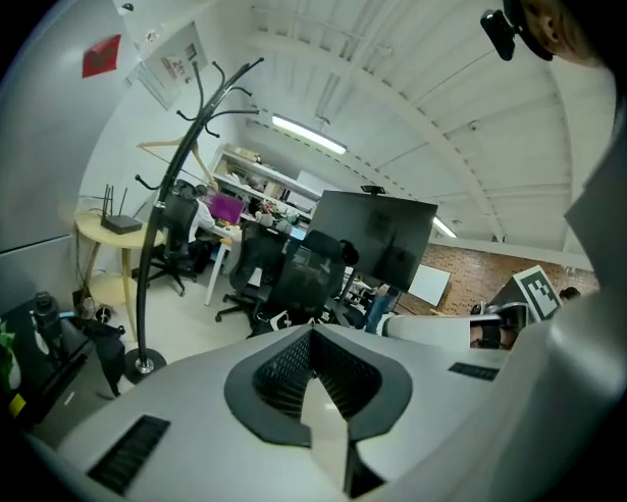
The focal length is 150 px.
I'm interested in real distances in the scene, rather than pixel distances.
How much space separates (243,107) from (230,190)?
1609 mm

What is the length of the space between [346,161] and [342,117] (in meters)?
1.209

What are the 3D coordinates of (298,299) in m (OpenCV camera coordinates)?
(-0.128, 0.407, 1.262)

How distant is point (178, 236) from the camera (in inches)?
47.88

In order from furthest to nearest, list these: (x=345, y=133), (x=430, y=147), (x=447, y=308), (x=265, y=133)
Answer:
(x=447, y=308) > (x=265, y=133) > (x=345, y=133) > (x=430, y=147)

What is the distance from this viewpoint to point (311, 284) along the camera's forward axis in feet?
4.225

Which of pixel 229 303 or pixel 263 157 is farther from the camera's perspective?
pixel 263 157

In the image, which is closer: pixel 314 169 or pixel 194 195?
pixel 194 195

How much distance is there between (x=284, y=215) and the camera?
1.187 m

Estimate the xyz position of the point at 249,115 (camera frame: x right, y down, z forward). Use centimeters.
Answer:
(-122.7, -253.7, 218.1)

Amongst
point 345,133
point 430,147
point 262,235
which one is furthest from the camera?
point 345,133

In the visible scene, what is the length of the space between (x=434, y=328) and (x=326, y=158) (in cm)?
366.9

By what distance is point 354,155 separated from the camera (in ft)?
8.895

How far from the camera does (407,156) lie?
2.038m

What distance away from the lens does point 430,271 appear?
3705 mm

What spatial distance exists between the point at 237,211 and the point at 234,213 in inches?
1.72

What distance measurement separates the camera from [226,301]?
171.0cm

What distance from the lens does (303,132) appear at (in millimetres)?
1879

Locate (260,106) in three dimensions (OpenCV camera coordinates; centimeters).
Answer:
(-98.5, -262.9, 207.0)

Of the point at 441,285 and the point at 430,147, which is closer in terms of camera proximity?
the point at 430,147

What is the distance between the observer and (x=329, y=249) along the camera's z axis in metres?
1.283

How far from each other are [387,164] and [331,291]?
2.641 metres

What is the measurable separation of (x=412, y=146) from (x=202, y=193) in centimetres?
296.4
